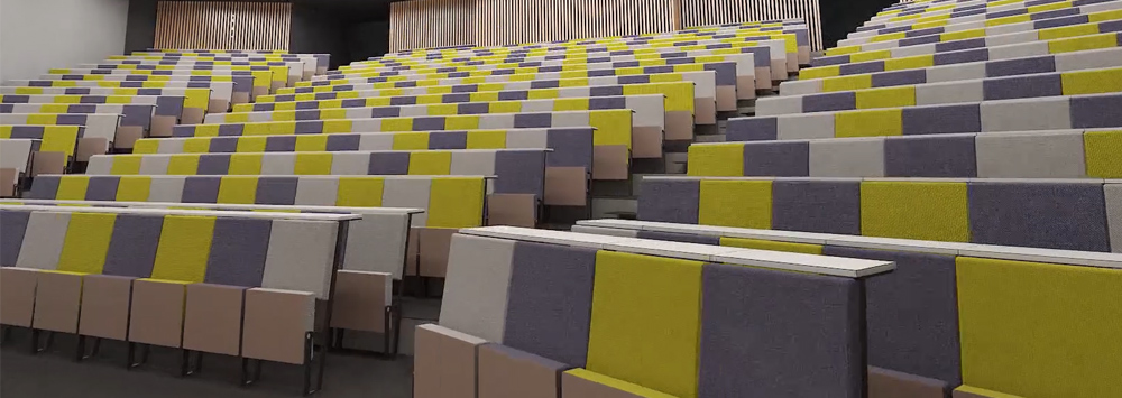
Query: depth from camera for the yellow panel at <914, 211>
Reply in plain English.
Result: It's 10 ft away.
